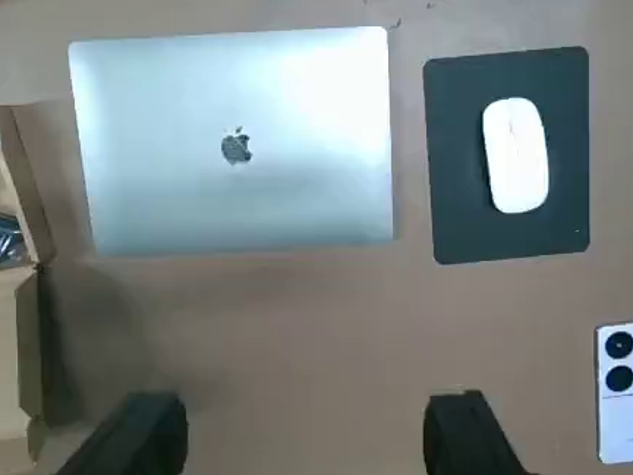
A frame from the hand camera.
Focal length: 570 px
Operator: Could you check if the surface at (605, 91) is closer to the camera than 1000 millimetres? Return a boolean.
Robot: true
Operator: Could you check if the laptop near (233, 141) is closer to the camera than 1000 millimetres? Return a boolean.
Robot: true
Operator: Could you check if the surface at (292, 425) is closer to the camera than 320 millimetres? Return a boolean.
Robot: false
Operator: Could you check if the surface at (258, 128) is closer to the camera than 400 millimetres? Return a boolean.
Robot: false
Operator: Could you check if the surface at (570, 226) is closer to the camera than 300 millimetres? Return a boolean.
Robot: false
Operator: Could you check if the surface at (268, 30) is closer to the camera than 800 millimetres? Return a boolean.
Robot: true
